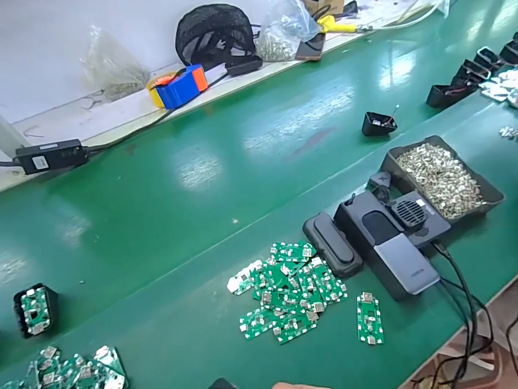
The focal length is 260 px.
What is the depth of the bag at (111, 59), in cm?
74.2
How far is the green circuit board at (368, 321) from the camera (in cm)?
36.4
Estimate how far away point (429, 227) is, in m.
0.390
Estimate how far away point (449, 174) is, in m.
0.445
